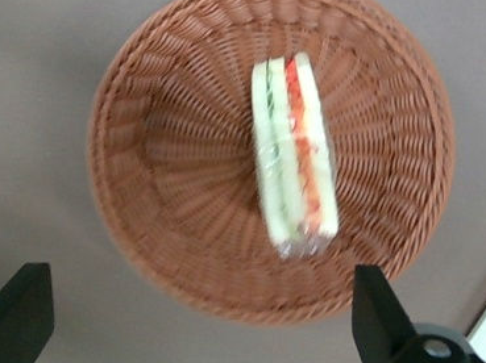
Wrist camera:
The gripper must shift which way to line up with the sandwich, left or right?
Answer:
Horizontally, the sandwich is offset from the gripper to the right.
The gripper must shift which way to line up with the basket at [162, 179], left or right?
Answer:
Horizontally, the basket is offset from the gripper to the left.
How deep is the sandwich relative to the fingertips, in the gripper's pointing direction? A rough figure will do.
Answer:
Along the tool axis, the sandwich sits beyond the tool tip by 0.20 meters.
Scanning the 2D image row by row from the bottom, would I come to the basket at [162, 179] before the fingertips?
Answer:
No.
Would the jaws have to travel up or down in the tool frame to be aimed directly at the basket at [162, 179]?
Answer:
In the gripper frame, pointing straight at the basket at [162, 179] requires the gripper to move down.
